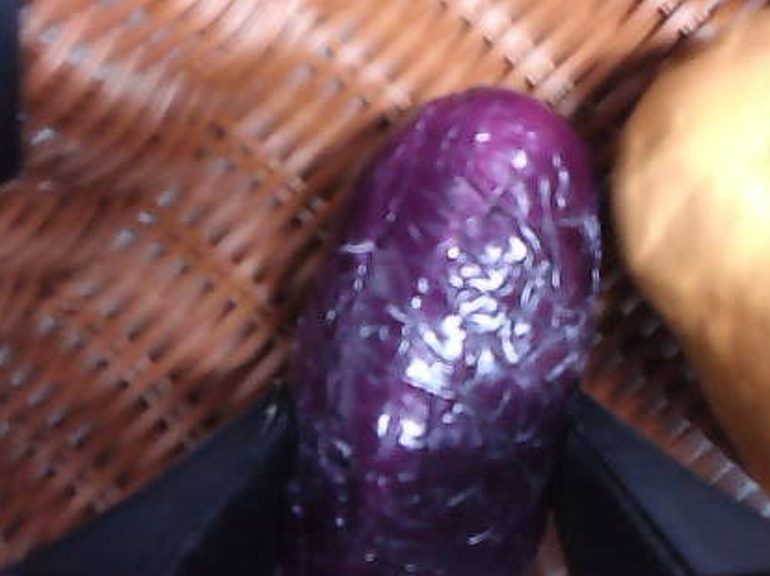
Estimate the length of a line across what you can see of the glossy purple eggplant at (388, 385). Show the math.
Actual span ≈ 3.4 cm
Opposite edges: (292, 369), (563, 416)
Span in pixels = sqrt((563 - 292)^2 + (416 - 369)^2) = 275 px
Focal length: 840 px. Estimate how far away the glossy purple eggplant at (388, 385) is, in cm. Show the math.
Depth = focal length * actual span / span in pixels = 840 * 3.4 / 275 = 10.4 cm
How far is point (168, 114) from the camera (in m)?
0.126
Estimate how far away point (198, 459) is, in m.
0.091
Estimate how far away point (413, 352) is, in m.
0.096
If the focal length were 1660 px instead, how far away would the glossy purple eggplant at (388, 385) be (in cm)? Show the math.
Depth = focal length * actual span / span in pixels = 1660 * 3.4 / 275 = 20.5 cm
